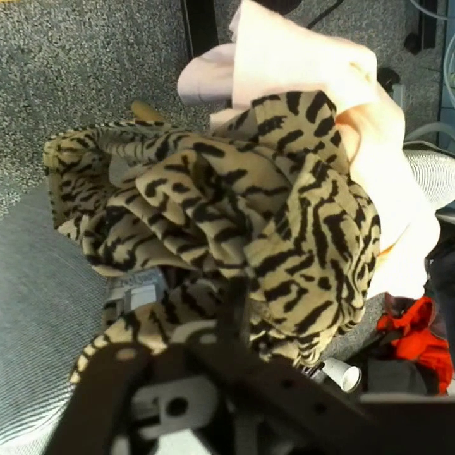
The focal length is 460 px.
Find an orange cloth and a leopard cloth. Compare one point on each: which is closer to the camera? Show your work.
Orange cloth: at (420, 348), depth ≈ 175.7 cm
Leopard cloth: at (237, 203), depth ≈ 16.1 cm
Comparison: 16.1 < 175.7
Closer: leopard cloth
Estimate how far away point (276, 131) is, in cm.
18.4
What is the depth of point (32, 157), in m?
0.868
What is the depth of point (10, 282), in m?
0.358
